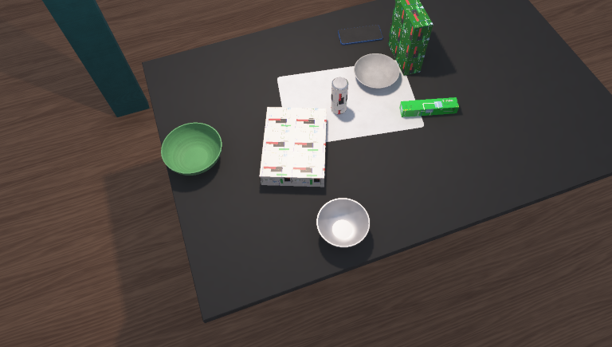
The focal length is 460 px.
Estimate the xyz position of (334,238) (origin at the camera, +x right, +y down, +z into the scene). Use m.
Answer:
(0.082, 0.189, 1.325)

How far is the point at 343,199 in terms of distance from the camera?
133.0 centimetres

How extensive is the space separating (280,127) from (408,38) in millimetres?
512

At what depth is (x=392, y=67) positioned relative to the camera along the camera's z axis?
162.0 centimetres

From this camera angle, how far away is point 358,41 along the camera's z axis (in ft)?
5.593

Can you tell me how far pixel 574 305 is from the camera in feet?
6.973

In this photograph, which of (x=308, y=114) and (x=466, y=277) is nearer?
(x=308, y=114)

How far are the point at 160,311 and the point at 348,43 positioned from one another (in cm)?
148.4

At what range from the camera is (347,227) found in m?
1.343

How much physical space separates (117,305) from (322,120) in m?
1.427

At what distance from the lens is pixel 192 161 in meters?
1.470

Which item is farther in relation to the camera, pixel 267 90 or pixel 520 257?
pixel 520 257

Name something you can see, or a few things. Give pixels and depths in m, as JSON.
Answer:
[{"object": "box", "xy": [429, 107], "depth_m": 1.512}, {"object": "phone", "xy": [360, 34], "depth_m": 1.722}]

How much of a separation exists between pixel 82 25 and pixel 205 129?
1.133 m

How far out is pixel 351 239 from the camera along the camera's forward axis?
52.04 inches

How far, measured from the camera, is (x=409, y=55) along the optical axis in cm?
154.1

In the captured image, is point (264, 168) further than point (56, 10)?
No

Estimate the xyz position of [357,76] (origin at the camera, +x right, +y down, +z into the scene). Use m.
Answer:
(0.179, -0.335, 1.594)
